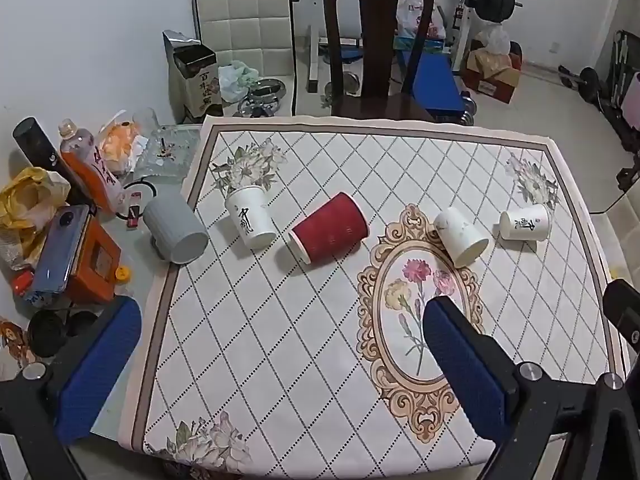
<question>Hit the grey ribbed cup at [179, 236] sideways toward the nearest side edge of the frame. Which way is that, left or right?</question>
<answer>left</answer>
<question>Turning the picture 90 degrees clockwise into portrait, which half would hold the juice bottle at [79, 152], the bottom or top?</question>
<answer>top</answer>
